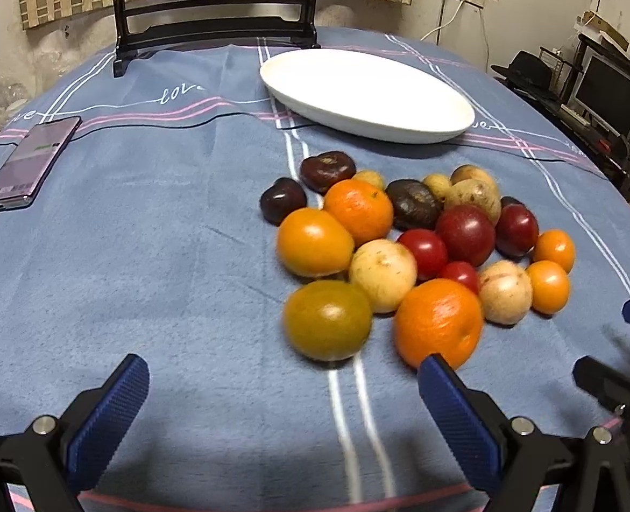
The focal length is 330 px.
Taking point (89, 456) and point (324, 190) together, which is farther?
point (324, 190)

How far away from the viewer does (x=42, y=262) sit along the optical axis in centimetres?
16.4

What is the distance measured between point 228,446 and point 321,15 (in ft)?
4.293

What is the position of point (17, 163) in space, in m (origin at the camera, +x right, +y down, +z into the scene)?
(-0.292, -0.096, 0.219)

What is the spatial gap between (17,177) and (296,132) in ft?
0.902

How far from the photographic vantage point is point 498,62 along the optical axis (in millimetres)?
1163

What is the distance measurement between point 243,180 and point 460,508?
24.7cm

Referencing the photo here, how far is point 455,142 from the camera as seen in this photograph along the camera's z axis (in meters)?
0.328

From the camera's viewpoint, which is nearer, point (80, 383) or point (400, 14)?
point (80, 383)

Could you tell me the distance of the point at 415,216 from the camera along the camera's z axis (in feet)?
0.689

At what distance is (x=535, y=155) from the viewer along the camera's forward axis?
34.7 centimetres

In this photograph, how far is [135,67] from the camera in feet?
1.370

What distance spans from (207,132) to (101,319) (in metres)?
0.200

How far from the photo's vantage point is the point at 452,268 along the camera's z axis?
173 millimetres

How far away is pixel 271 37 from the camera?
57.0 centimetres

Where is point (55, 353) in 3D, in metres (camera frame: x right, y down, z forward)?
(-0.135, 0.052, 0.129)

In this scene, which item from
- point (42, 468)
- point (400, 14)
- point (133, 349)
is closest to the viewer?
point (42, 468)

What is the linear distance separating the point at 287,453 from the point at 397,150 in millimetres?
269

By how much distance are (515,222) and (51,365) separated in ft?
0.991

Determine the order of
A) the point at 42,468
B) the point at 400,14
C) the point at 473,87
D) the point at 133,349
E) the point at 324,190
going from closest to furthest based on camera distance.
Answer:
the point at 42,468 → the point at 133,349 → the point at 324,190 → the point at 473,87 → the point at 400,14

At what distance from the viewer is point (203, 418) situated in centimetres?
12.5

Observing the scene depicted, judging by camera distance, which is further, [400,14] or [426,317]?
[400,14]

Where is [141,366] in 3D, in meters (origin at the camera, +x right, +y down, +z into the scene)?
(-0.057, 0.037, 0.096)
